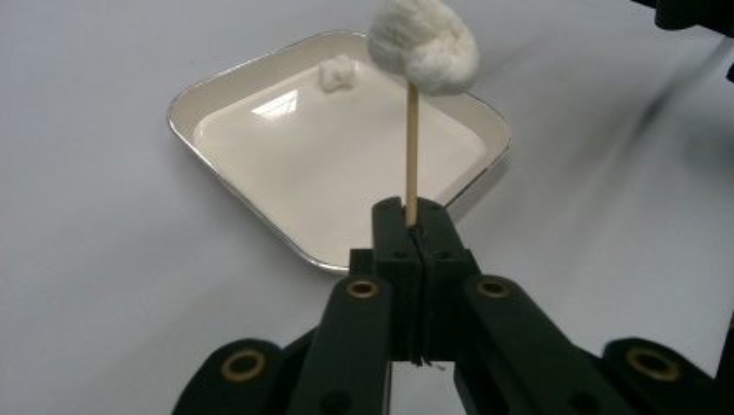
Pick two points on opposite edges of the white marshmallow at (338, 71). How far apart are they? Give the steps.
Physical size ~ 2.2 cm
Endpoints: (320, 76), (354, 68)
Size in the image = sqrt((354 - 320)**2 + (76 - 68)**2) = 35 px
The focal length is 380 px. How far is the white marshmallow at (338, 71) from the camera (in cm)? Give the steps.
Distance from the camera = focal length * physical size / size in the image = 380 * 2.2 / 35 = 23.9 cm
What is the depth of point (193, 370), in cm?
13.9
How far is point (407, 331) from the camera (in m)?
0.08
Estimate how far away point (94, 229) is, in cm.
16.9
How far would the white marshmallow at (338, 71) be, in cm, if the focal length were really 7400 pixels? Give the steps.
Distance from the camera = focal length * physical size / size in the image = 7400 * 2.2 / 35 = 465.1 cm
